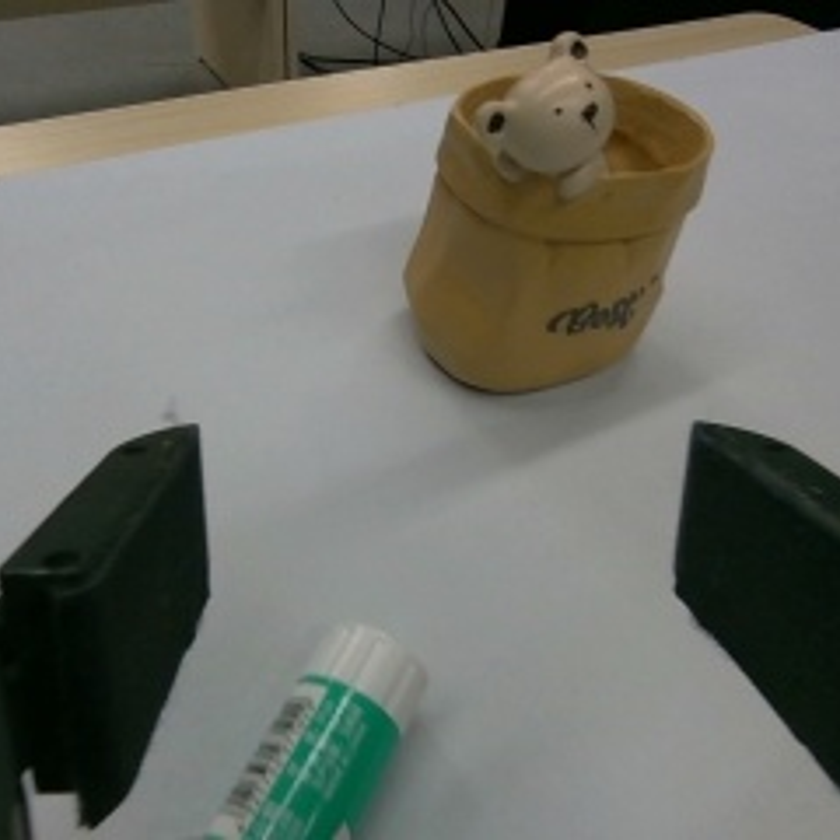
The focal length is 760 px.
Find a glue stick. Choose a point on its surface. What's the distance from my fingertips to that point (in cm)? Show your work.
Where the fingertips would meet: at (454, 463), depth ≈ 11.2 cm
Glue stick: at (316, 768), depth ≈ 14.0 cm
Ahead = object depth − fingertip depth = 14.0 − 11.2 = 2.8 cm
Right of the fingertips ≈ -2.3 cm
Down from the fingertips ≈ 5.8 cm
Total distance = √(ahead² + right² + down²) = √(2.8² + (-2.3)² + 5.8²) = 6.8 cm
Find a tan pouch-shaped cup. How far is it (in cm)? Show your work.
Location: (537, 267)
Edges: (432, 201), (665, 264)
Size in pixels = √((665 − 432)² + (264 − 201)²) = 241 px
Real size ≈ 7.3 cm
Distance = focal length × real size ÷ size in pixels = 760 × 7.3 ÷ 241 = 23.0 cm
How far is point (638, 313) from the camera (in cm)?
24.1
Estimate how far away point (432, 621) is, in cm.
19.0
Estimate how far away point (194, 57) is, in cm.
207.5
